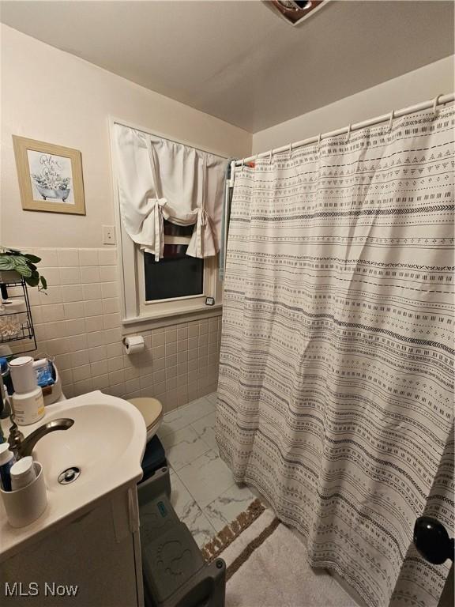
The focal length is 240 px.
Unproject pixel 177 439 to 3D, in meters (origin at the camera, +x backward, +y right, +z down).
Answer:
(-1.81, -0.38, 1.03)

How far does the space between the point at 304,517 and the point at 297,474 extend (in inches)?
8.4

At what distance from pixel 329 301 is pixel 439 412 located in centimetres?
48

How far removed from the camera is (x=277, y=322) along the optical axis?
1.19 metres

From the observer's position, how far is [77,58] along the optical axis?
1190mm

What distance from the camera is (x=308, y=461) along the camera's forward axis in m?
1.11

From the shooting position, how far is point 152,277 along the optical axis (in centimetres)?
171

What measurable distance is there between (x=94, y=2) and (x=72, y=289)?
48.4 inches

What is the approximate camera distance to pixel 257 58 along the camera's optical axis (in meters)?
1.16

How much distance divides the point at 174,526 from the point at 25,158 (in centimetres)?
183

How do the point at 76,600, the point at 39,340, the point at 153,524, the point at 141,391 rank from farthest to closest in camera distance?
the point at 141,391 → the point at 39,340 → the point at 153,524 → the point at 76,600

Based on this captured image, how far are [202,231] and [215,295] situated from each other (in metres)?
0.53

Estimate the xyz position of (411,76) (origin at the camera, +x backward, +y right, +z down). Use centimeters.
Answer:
(-120, 93, -115)

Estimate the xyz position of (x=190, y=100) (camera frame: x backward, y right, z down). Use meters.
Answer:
(-1.52, -0.24, -1.30)

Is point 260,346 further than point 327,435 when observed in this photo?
Yes

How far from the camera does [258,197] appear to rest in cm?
117

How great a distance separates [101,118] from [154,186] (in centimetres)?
41

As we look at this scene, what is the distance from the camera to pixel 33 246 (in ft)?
4.02

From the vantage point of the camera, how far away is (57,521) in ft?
1.81

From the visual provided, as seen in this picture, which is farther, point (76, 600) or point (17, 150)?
point (17, 150)

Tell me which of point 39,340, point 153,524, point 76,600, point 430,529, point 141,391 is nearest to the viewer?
point 430,529

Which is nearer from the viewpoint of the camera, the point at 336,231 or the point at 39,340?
the point at 336,231

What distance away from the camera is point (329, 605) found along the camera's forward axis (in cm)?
100
